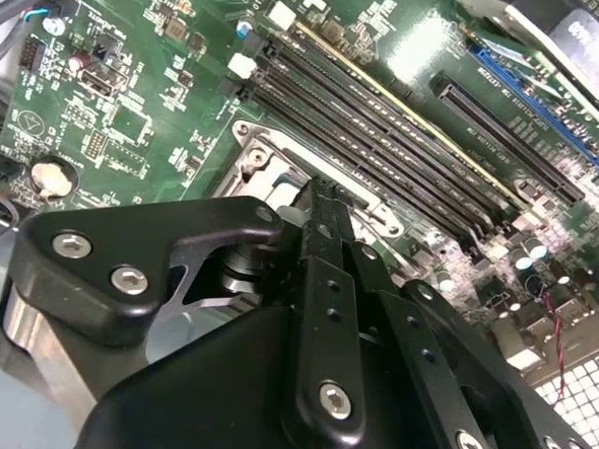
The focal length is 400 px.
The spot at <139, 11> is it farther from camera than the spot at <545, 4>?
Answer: Yes
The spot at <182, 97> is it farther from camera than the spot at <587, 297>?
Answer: No
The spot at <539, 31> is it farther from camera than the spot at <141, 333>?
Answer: Yes
